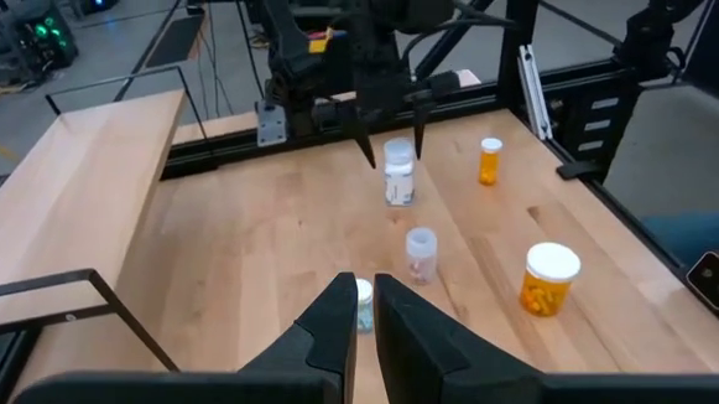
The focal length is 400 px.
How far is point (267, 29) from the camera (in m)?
0.615
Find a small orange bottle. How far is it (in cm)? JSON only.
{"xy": [491, 144], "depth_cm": 52.5}
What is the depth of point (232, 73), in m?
3.209
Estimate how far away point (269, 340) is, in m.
0.431
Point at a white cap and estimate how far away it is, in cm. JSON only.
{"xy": [552, 259], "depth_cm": 37.1}
